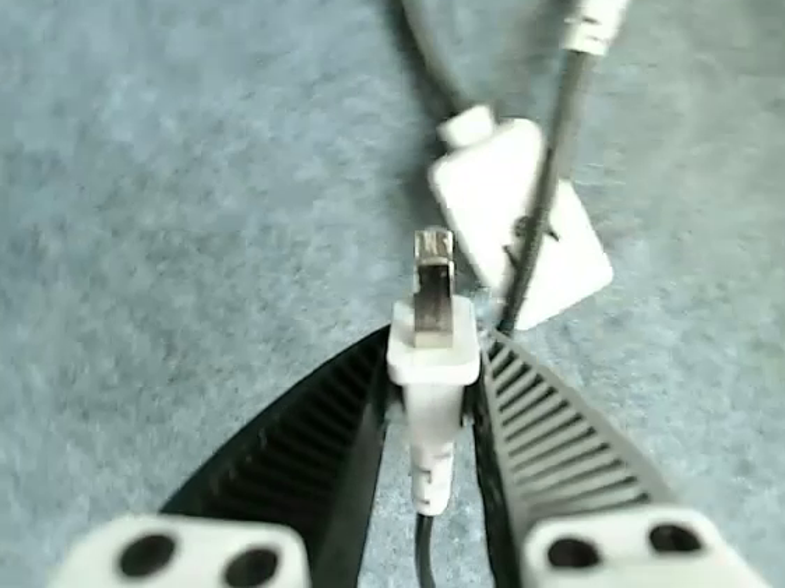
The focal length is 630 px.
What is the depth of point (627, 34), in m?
0.164
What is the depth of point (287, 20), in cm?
15.7
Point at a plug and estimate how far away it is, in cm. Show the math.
Location: (433, 337)
Opposite edges: (389, 372), (478, 372)
Size in the image = 478 - 389 = 89 px
Real size ~ 1.6 cm
Depth = focal length * real size / size in the image = 630 * 1.6 / 89 = 11.3 cm
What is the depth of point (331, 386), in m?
0.108
